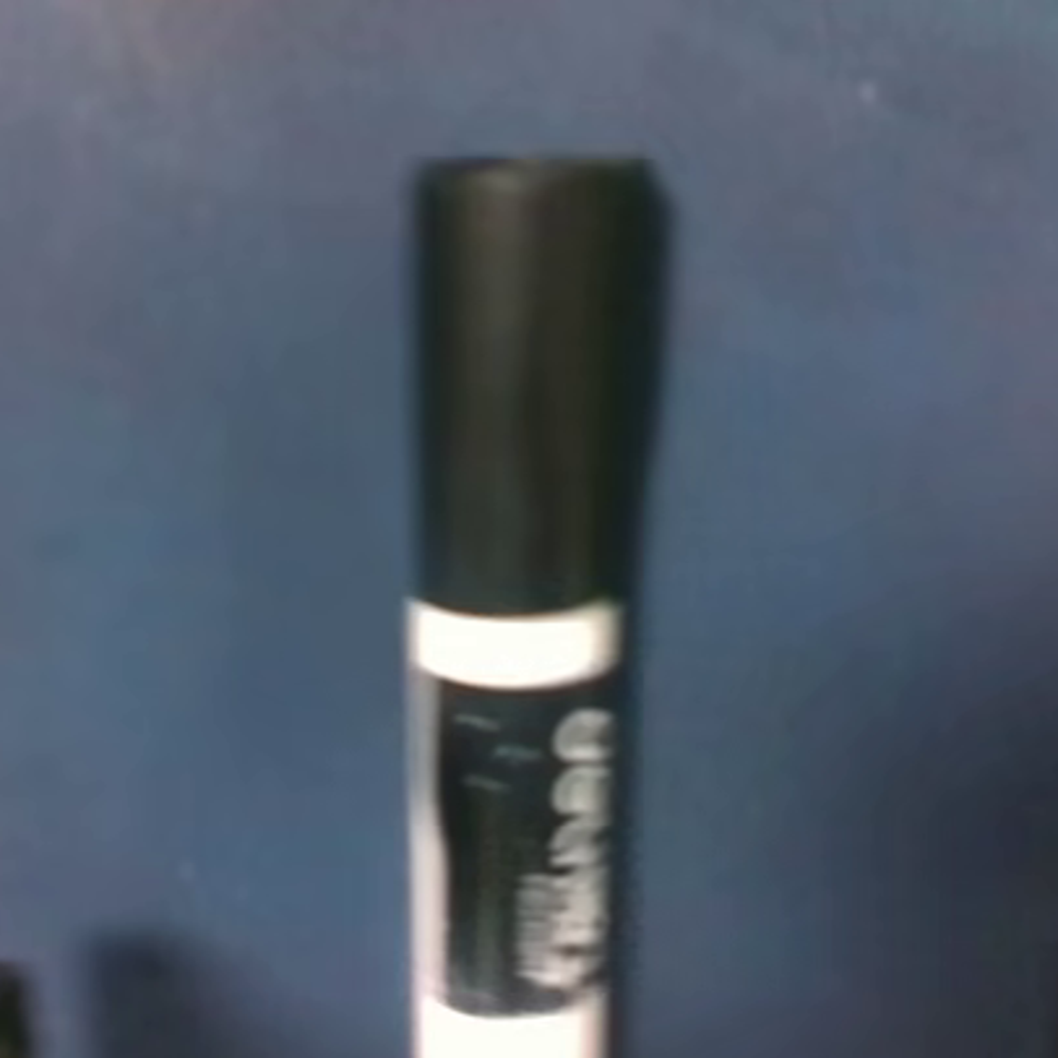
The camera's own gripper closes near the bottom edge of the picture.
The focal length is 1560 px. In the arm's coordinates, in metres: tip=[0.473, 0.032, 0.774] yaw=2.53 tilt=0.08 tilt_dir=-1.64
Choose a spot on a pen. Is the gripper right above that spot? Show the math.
Pen: pixel (538, 246)
Spot straight below the gripper: (532, 1010)
Gap right in the image ≈ -0.001 m
Gap up in the image ≈ 0.058 m
Image right, in the arm's axes = (cos(yaw), sin(yaw)) = (cos(2.53), sin(2.53)) = (-0.819, 0.574)
Image up, in the arm's axes = (-sin(yaw), cos(yaw)) = (-0.574, -0.819)
Move = gap right * image right + gap up * image up = -0.001 * (-0.819, 0.574) + 0.058 * (-0.574, -0.819) = (-0.032, -0.048) m
Target = tip + move = (0.473, 0.032) + (-0.032, -0.048) = (0.441, -0.016) m
Length of the move = sqrt((-0.032)^2 + (-0.048)^2) = 0.058 m
Lined up (within 0.02 m)? 0.058 >= 0.02, so no
